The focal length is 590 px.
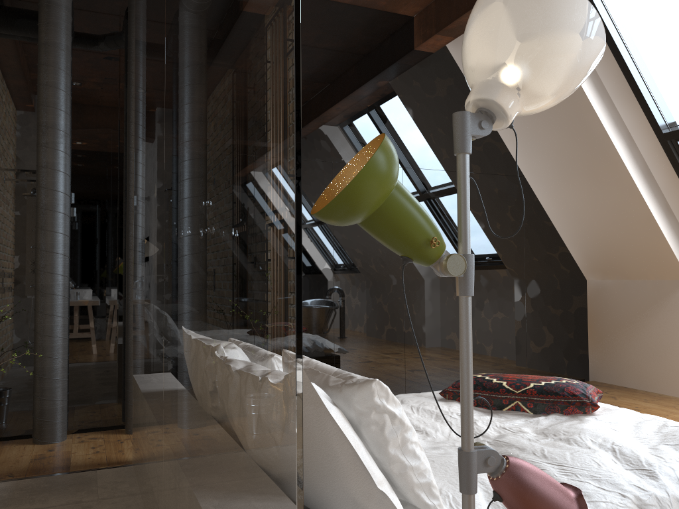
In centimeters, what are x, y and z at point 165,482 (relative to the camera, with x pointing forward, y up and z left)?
(199, -77, 59)

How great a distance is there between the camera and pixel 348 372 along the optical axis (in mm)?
1772

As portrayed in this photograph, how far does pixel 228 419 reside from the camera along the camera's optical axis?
1.13m

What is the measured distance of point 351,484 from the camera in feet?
4.63

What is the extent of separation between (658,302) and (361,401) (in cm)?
458

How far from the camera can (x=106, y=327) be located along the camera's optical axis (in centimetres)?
413

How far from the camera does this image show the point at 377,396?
1521mm

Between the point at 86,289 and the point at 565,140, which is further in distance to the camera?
the point at 565,140

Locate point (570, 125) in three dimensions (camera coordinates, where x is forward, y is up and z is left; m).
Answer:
(4.85, 1.06, -1.91)

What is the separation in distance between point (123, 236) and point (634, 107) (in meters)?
3.98

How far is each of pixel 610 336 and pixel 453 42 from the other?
10.3 feet

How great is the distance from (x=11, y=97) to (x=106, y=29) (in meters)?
0.81

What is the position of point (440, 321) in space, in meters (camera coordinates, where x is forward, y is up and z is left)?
(5.22, -0.60, -0.90)

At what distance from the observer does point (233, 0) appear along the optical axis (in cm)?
113

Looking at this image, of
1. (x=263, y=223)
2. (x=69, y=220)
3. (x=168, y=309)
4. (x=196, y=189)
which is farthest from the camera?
(x=69, y=220)

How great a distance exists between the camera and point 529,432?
2.48 m

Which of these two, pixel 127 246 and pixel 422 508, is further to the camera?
pixel 127 246

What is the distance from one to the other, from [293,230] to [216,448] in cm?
65

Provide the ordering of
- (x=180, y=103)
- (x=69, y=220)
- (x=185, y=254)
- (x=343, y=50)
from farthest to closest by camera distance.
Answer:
(x=343, y=50) > (x=69, y=220) > (x=180, y=103) > (x=185, y=254)

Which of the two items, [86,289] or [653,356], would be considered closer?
[86,289]

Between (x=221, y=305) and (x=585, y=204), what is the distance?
480cm

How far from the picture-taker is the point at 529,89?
3.43 feet

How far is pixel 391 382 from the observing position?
5.01 meters
